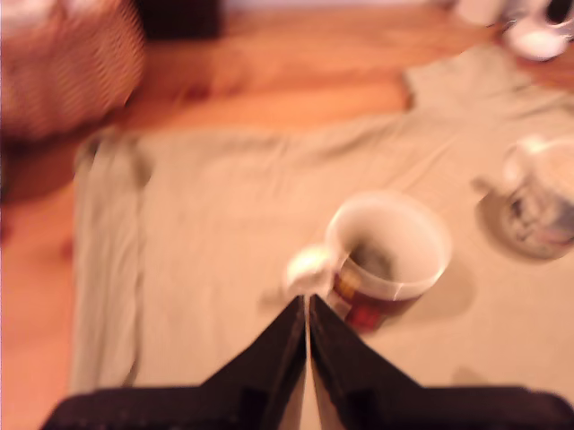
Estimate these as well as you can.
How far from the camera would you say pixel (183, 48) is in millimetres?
About 550 mm
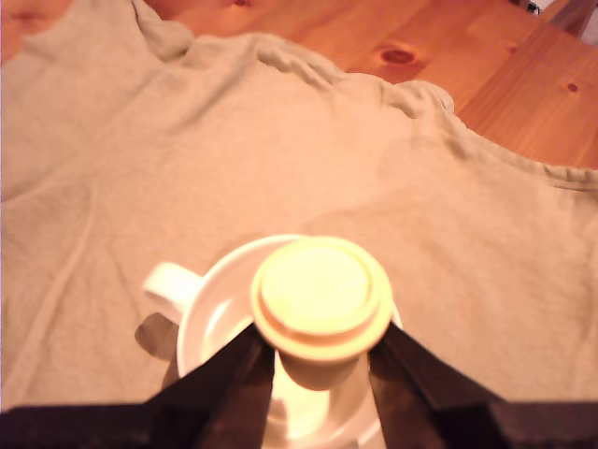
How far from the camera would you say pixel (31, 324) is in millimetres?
About 218 mm
